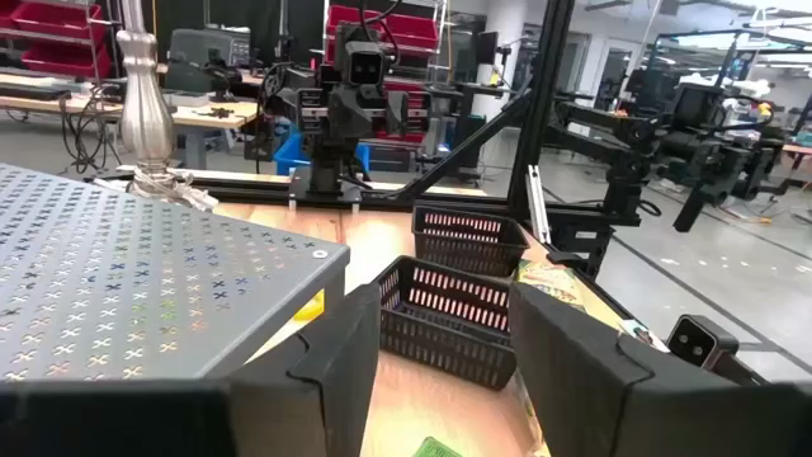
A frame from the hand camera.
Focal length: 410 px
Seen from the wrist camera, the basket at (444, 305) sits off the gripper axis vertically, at 171 mm down.
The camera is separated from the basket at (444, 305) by 447 mm.
